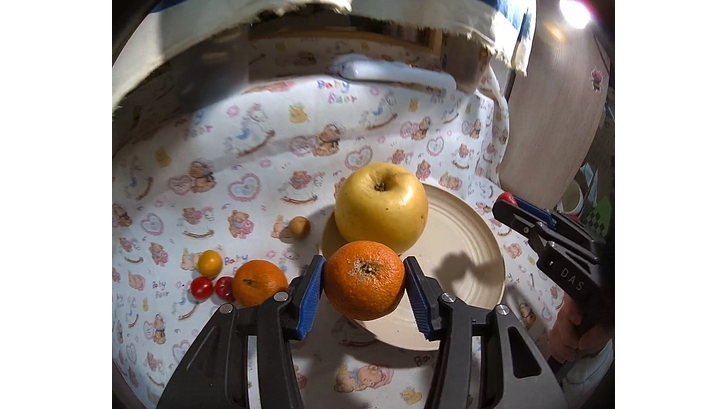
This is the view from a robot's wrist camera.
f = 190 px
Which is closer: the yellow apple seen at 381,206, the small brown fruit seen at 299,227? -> The yellow apple.
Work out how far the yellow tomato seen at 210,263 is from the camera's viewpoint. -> Roughly 14.1 cm.
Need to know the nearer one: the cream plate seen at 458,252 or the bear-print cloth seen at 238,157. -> The bear-print cloth.
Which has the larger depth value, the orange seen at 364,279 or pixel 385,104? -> Pixel 385,104.
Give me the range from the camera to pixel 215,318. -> Roughly 5.1 cm.
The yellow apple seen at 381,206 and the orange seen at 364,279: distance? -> Roughly 6.2 cm.
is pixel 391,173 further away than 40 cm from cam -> No.
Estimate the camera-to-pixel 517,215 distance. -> Roughly 11.8 cm.
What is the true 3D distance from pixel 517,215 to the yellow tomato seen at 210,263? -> Roughly 27.9 cm.
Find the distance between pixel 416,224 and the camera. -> Roughly 15.1 cm.
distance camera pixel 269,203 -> Roughly 19.5 cm.
